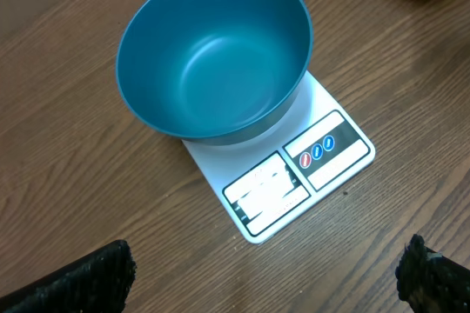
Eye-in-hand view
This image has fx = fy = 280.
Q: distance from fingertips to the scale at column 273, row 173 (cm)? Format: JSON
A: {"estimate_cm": 18.1}
